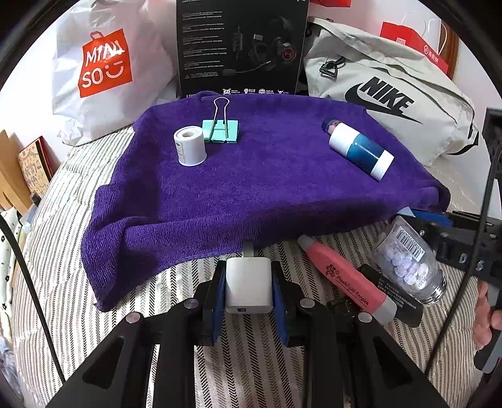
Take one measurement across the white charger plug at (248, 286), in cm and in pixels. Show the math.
Physical size ~ 4.1 cm
Endpoints: (248, 244), (248, 314)
Size in the image = 314 - 244 = 70 px
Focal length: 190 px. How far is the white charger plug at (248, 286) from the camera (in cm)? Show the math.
Distance from the camera = focal length * physical size / size in the image = 190 * 4.1 / 70 = 11.1 cm
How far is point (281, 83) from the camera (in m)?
0.283
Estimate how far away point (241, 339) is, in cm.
10.0
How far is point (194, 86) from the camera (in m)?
0.265
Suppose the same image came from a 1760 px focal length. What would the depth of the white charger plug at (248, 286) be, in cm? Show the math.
Distance from the camera = focal length * physical size / size in the image = 1760 * 4.1 / 70 = 103.1 cm
